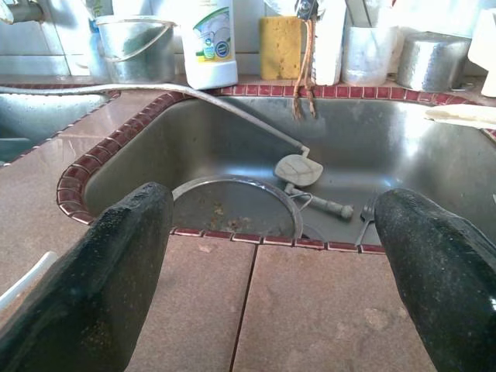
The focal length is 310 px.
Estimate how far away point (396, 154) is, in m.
0.46
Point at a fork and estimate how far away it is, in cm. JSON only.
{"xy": [367, 212], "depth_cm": 44.3}
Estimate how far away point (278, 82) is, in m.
0.48
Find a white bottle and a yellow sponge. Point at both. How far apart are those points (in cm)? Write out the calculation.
White bottle: pixel (207, 23), depth ≈ 41.8 cm
Yellow sponge: pixel (280, 31), depth ≈ 45.9 cm
Difference across the image ≈ 10.2 cm
Depth difference = 45.9 − 41.8 = 4.1 cm
Total distance = √(difference across the image² + depth difference²) = √(10.2² + 4.1²) = 11.0 cm
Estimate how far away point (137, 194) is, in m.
0.09
